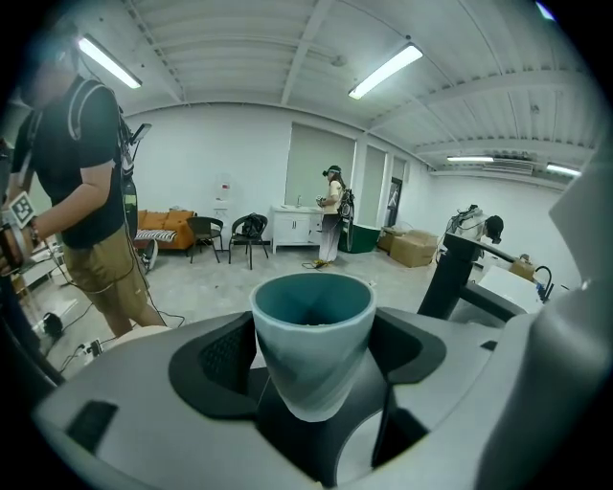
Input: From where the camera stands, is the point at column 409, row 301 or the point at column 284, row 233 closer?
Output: point at column 409, row 301
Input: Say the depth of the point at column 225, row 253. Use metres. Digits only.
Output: 2.15
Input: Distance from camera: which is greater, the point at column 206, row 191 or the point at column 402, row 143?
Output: point at column 402, row 143
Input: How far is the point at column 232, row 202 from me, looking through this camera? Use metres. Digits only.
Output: 2.16
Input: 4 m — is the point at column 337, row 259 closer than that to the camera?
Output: Yes
